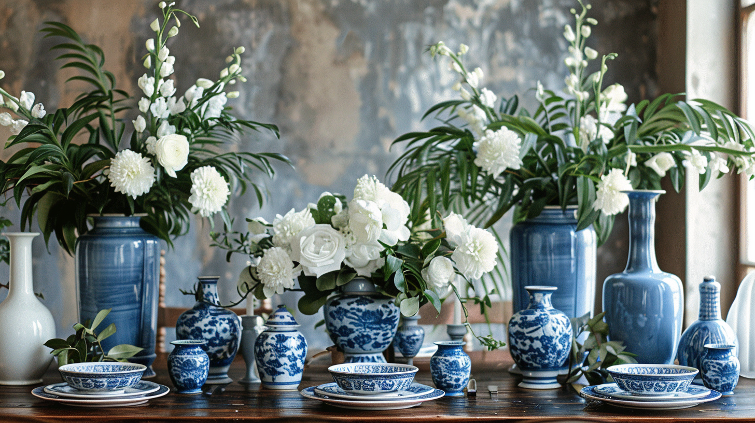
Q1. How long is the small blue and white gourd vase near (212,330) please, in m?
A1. About 0.23 m

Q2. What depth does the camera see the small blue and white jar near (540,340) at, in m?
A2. About 1.97 m

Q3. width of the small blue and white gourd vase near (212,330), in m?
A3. About 0.14 m

